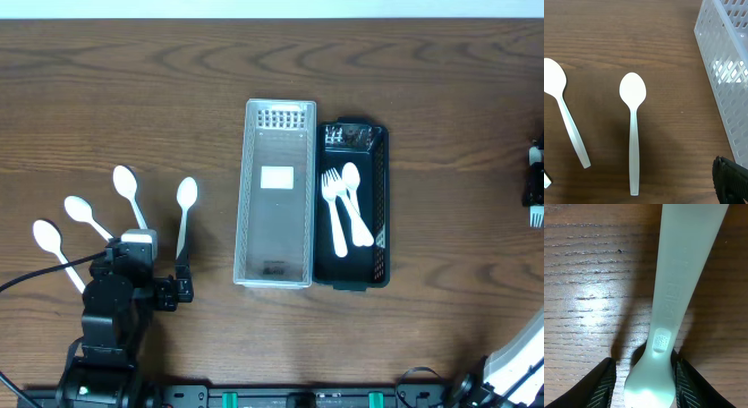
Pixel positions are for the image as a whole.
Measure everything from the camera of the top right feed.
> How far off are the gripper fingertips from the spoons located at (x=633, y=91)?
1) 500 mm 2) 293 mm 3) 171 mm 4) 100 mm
3
